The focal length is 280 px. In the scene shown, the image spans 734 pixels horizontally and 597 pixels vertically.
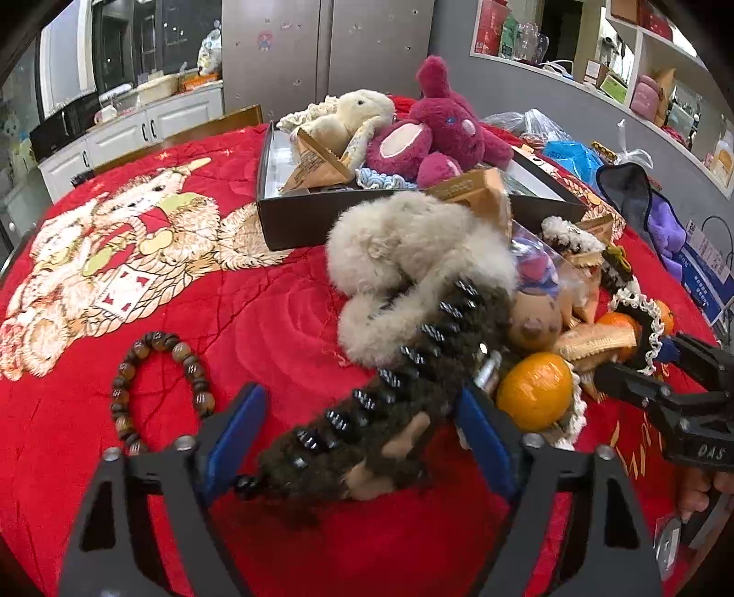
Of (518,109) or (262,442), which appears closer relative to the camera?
(262,442)

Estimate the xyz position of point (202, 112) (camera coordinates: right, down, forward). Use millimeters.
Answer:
(-823, -1015, 1036)

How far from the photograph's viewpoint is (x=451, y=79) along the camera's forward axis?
874mm

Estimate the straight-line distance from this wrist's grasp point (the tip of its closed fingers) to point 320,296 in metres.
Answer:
0.051

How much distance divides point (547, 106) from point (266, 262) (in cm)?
96.6

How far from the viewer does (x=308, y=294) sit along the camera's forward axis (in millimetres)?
154

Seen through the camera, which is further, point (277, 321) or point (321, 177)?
point (321, 177)

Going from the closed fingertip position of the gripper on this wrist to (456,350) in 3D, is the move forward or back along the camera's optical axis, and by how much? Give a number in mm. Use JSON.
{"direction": "back", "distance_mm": 32}

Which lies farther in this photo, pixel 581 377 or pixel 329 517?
pixel 581 377

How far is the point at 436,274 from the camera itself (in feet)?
0.377

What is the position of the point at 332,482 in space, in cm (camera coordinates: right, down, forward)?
(-0.8, 5.1, 7.1)

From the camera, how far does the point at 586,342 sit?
0.116 metres

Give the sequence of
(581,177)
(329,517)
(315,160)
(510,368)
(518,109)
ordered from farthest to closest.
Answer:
1. (518,109)
2. (581,177)
3. (315,160)
4. (510,368)
5. (329,517)

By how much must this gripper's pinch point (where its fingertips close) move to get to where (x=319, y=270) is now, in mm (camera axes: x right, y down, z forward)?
(-24, -57, 36)

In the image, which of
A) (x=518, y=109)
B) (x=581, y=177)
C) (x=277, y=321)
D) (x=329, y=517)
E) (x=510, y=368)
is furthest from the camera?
(x=518, y=109)

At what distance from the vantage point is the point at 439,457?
0.101 m

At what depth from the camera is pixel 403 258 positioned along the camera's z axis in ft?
0.399

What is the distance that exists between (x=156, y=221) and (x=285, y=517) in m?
0.243

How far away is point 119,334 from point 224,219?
11.7 cm

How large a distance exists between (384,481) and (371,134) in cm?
23.8

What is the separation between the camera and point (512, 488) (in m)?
0.055

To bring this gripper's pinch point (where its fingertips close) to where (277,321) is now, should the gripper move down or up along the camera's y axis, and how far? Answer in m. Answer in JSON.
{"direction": "up", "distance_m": 0.027}

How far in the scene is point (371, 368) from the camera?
12.6cm

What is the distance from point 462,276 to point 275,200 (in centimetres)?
10.8

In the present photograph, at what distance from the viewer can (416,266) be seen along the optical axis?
0.392ft

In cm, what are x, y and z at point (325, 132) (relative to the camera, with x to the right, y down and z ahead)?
(-3.0, -14.8, 20.6)

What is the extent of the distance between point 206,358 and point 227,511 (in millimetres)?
73
